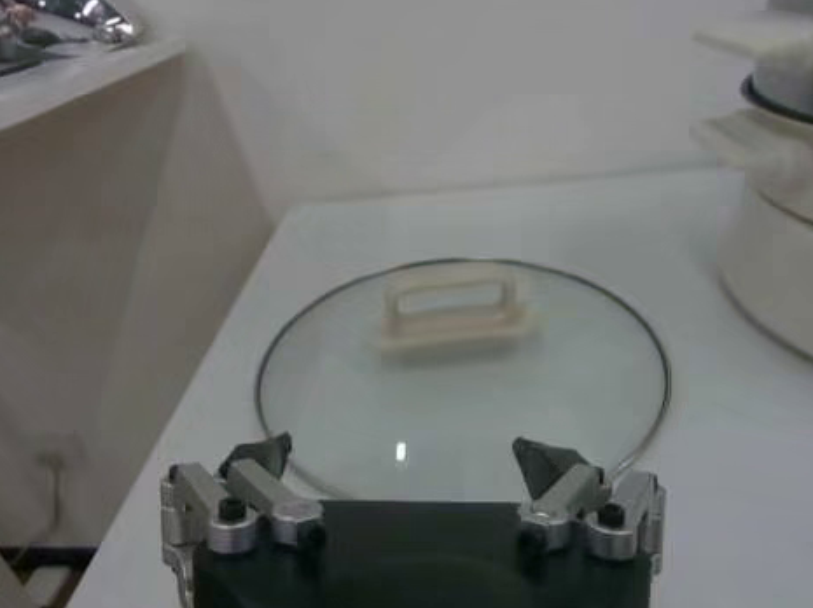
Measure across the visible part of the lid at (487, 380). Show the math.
Physical span ≈ 27.4 cm
Edge pixels: (259, 376), (668, 384)
Span in pixels = √((668 - 259)² + (384 - 376)²) = 409 px
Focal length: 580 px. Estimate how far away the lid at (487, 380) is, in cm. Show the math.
Depth = focal length × physical span / span in pixels = 580 × 27.4 / 409 = 38.9 cm
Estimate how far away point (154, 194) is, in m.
0.709
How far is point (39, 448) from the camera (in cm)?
98.2
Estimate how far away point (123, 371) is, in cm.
86.8
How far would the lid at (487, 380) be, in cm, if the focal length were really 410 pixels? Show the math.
Depth = focal length × physical span / span in pixels = 410 × 27.4 / 409 = 27.5 cm
